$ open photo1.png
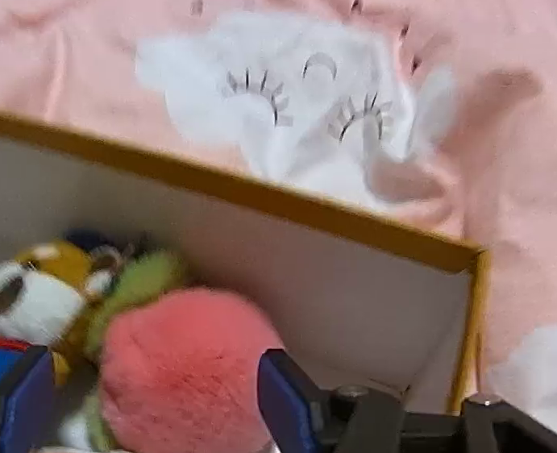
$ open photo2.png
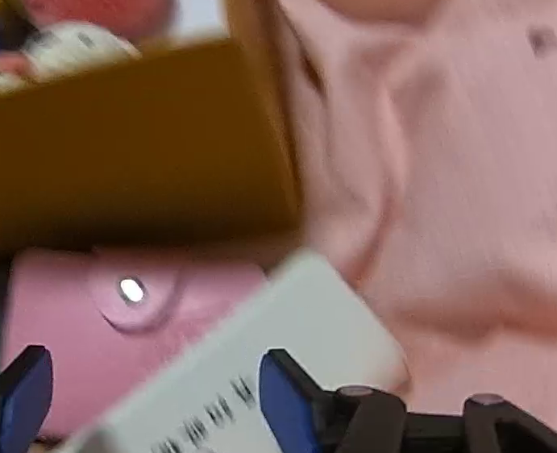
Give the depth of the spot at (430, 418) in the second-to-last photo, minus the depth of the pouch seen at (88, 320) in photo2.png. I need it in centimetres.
-12.6
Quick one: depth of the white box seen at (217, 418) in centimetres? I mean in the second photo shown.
17.8
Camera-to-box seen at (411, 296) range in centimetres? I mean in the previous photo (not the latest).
24.2
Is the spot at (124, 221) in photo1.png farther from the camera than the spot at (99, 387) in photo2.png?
Yes.
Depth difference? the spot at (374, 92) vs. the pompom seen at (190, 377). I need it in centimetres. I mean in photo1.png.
17.2
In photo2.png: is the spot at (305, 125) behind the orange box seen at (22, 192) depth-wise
Yes.
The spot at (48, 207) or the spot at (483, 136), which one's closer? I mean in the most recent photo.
spot at (483, 136)
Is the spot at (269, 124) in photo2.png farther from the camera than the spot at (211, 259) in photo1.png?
No.
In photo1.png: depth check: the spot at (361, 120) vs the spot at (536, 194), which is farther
spot at (361, 120)
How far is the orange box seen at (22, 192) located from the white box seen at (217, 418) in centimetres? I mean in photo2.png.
11.7
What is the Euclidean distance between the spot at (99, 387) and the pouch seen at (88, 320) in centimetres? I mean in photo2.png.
2.6
